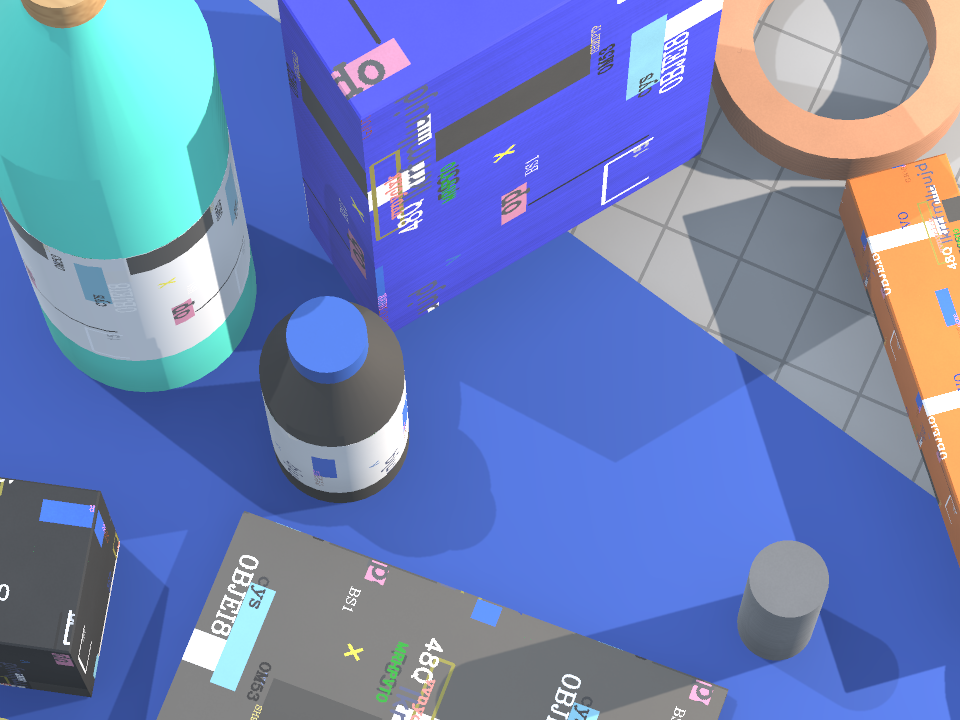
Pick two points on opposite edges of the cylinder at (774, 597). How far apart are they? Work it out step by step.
Real size ≈ 3.0 cm
Edge pixels: (745, 588), (819, 612)
Apparent size = √((819 - 745)² + (612 - 588)²) = 78 px
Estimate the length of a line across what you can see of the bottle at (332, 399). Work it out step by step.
Real size ≈ 5.3 cm
Edge pixels: (265, 406), (405, 392)
Apparent size = √((405 - 265)² + (406 - 392)²) = 141 px
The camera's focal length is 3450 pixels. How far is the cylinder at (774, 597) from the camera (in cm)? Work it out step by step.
Distance = focal length · real size / apparent size = 3450 · 3.0 / 78 = 132.7 cm
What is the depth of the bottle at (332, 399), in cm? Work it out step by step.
Distance = focal length · real size / apparent size = 3450 · 5.3 / 141 = 129.7 cm
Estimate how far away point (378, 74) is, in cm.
119.2
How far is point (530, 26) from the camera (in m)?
1.201
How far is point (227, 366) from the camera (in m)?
1.404
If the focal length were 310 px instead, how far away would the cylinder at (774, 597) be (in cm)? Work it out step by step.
Distance = focal length · real size / apparent size = 310 · 3.0 / 78 = 11.9 cm
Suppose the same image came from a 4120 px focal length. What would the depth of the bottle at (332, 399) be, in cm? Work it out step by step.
Distance = focal length · real size / apparent size = 4120 · 5.3 / 141 = 154.9 cm
